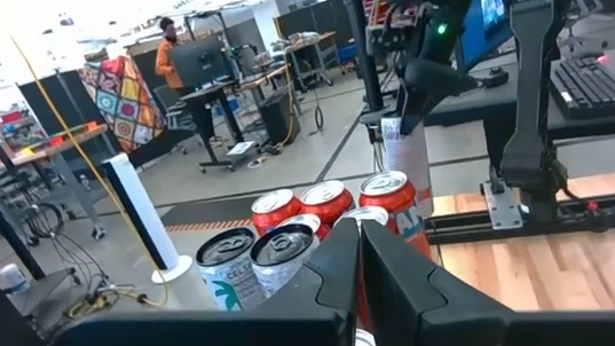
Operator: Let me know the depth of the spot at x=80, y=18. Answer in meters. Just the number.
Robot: 4.903
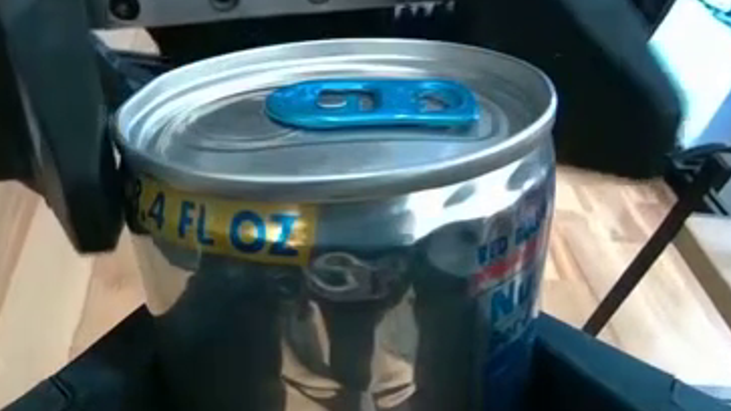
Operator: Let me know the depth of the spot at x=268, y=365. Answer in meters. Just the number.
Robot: 0.067
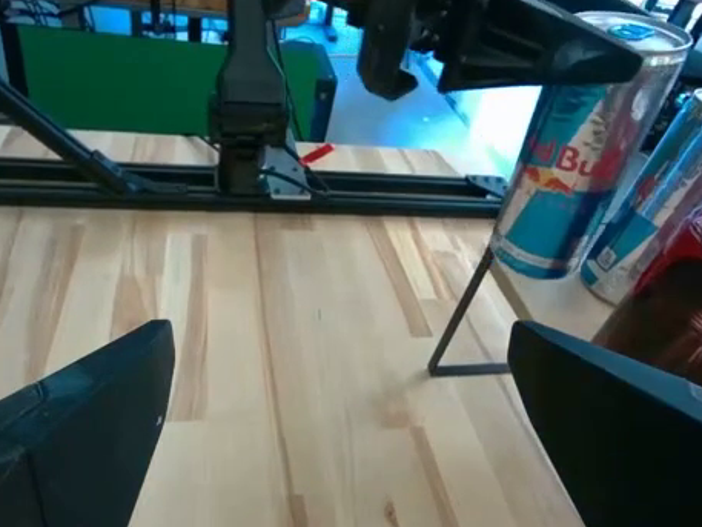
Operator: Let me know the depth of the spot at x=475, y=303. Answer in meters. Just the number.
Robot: 0.562
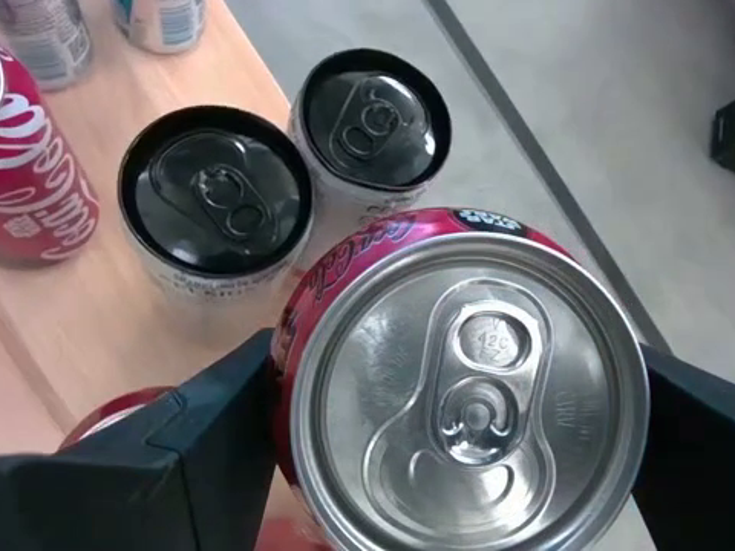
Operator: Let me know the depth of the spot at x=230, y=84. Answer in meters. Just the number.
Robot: 0.331
